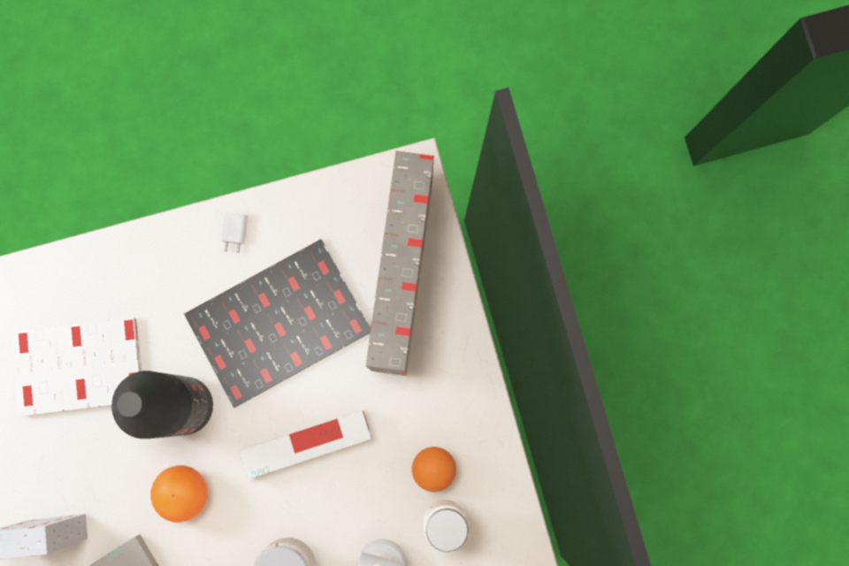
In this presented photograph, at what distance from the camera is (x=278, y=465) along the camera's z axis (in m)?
1.582

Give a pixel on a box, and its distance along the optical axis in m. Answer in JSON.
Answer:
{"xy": [42, 536], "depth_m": 1.430}

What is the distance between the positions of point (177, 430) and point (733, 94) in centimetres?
136.6

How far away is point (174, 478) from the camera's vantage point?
1.547m

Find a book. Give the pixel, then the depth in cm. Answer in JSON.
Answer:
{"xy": [72, 364], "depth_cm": 161.5}

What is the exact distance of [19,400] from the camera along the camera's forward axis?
5.277 feet

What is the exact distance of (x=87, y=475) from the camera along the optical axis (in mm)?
1615

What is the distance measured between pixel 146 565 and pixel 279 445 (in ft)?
0.842

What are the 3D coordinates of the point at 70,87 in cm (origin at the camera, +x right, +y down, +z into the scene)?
(-85.8, -47.3, 263.4)

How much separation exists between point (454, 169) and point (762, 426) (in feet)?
3.109

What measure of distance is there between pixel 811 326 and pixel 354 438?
1.426 meters

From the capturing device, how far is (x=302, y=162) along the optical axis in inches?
102.99

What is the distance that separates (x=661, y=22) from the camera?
2.663m

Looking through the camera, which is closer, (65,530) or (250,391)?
(65,530)

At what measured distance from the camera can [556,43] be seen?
8.709ft

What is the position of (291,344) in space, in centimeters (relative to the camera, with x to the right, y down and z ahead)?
(-20.0, 9.2, 163.0)

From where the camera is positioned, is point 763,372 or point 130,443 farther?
point 763,372

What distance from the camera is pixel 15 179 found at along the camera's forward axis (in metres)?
2.607

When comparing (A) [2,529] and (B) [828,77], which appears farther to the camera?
(B) [828,77]
